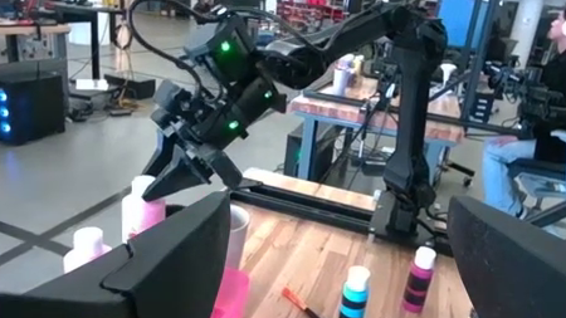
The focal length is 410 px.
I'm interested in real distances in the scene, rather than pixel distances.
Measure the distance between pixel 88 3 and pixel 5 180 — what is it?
71.90 inches

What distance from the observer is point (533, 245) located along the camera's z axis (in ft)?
0.24

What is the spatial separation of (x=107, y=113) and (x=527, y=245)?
463.0cm

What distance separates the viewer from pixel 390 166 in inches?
30.61

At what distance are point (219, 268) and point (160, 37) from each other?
5.99m

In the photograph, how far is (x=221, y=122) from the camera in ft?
1.63

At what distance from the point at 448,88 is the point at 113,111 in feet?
11.22

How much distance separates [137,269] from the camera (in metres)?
0.07

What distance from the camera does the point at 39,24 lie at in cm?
328.2

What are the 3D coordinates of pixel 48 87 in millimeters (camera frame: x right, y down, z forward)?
(-1929, -593, 3435)

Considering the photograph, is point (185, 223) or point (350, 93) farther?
point (350, 93)

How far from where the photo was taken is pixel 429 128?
1.76 m

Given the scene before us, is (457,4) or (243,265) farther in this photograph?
(457,4)

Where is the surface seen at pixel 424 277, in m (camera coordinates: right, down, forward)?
(0.211, 0.176, 0.597)

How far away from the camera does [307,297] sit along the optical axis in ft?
2.08

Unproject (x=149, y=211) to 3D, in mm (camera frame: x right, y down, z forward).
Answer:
(-158, 63, 494)

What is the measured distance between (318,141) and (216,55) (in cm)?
166.3

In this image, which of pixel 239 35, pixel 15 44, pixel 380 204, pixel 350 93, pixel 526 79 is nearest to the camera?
pixel 239 35

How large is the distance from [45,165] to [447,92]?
9.228 ft

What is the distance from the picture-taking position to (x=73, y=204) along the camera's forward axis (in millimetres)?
2572

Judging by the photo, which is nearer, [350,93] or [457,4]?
[350,93]

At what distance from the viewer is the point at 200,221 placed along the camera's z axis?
8.8 cm

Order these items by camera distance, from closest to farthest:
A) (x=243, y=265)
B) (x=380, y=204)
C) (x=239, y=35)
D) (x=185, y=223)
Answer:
(x=185, y=223)
(x=239, y=35)
(x=243, y=265)
(x=380, y=204)
